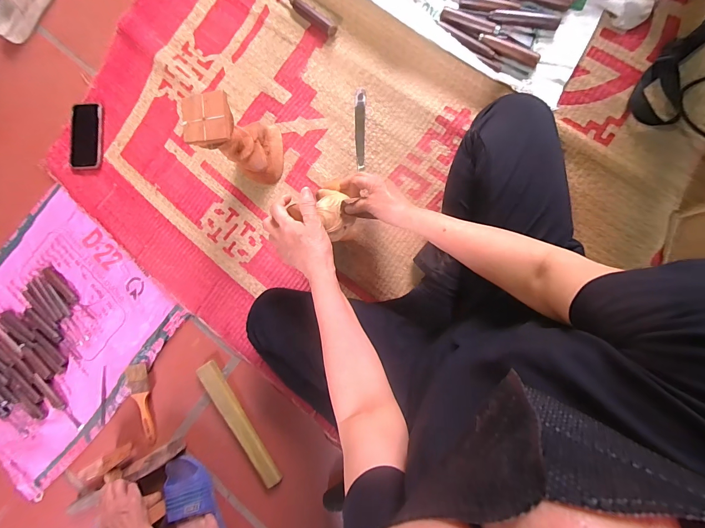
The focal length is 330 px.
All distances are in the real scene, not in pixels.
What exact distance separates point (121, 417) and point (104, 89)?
0.733m

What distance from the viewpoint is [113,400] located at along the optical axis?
71.8cm

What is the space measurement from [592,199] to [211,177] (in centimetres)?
73.7

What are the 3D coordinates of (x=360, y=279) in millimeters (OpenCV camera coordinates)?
(16, 30, 661)

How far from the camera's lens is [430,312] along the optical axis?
574 mm

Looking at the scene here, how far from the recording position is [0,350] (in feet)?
2.457

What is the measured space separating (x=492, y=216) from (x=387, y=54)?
0.396 metres

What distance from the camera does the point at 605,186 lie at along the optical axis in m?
0.577

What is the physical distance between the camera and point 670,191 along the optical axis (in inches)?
22.06

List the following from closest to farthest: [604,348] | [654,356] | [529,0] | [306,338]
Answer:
[654,356]
[604,348]
[306,338]
[529,0]

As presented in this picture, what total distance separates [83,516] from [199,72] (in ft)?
3.216

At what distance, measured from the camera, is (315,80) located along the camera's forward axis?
26.55 inches

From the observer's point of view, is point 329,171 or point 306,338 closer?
point 306,338

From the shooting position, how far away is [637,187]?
56.9cm

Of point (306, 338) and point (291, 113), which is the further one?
point (291, 113)

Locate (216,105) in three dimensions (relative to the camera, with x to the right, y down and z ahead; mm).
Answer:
(-215, -251, 525)

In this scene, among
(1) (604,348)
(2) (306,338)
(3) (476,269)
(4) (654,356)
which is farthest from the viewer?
(2) (306,338)

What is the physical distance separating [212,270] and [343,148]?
0.379 meters

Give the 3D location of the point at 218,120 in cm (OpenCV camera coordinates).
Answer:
(-21.2, -22.9, 52.8)

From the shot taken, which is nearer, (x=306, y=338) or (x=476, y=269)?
(x=476, y=269)

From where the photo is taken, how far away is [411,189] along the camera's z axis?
0.635m

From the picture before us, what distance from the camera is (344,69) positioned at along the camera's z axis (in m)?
0.663

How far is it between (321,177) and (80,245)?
562 millimetres
